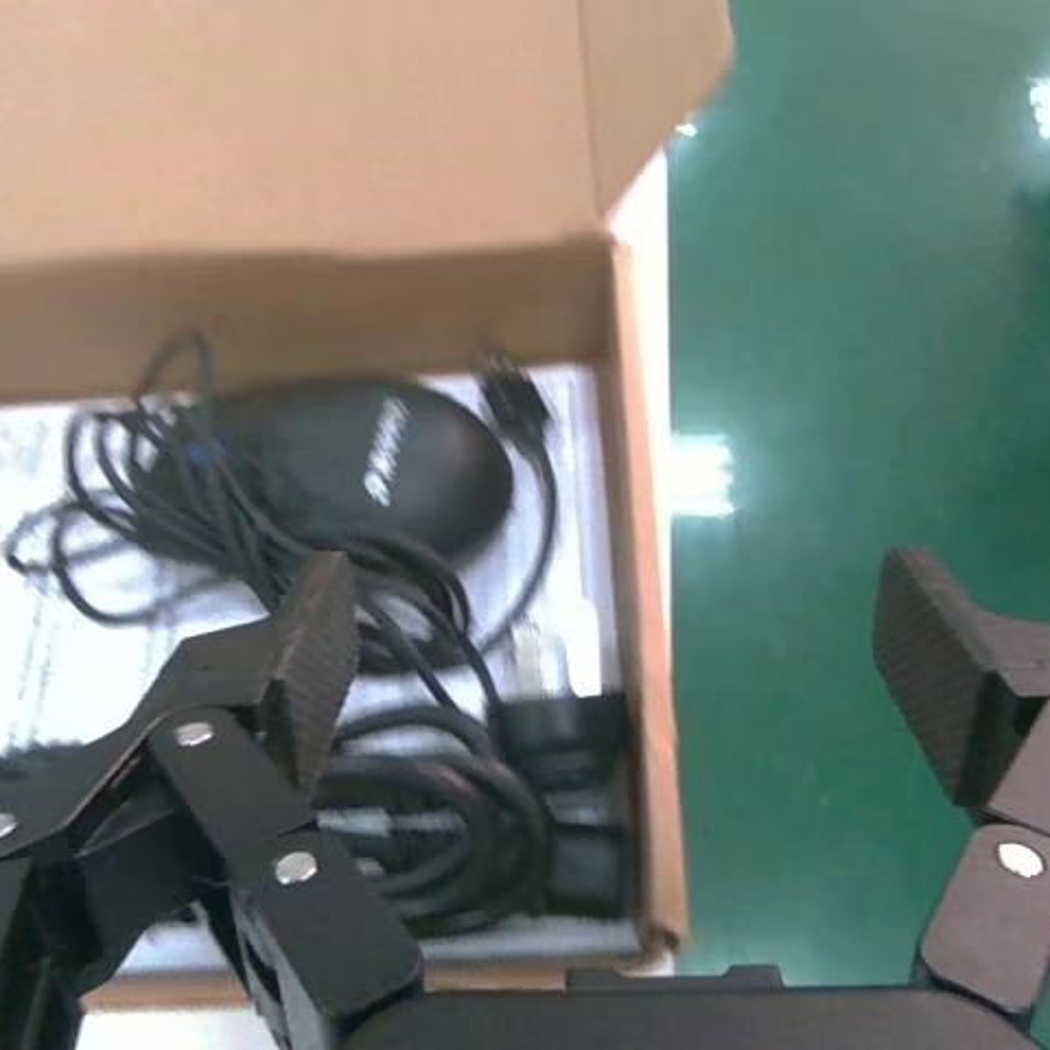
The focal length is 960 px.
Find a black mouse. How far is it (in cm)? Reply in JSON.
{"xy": [368, 458], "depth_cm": 25.9}
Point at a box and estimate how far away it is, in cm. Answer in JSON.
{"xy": [316, 176], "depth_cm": 26.8}
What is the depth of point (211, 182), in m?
0.267
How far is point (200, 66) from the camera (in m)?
0.277
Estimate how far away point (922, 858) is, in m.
0.782
